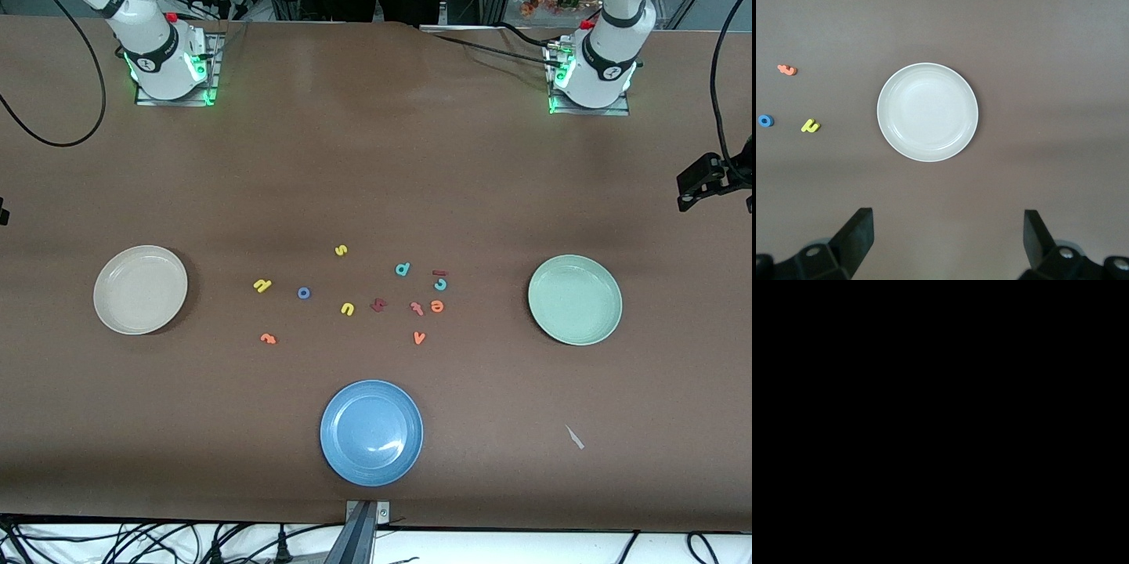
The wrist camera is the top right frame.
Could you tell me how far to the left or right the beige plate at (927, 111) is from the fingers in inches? Left by 2.6 inches.
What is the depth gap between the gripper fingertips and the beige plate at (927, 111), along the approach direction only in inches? 14.3 inches.
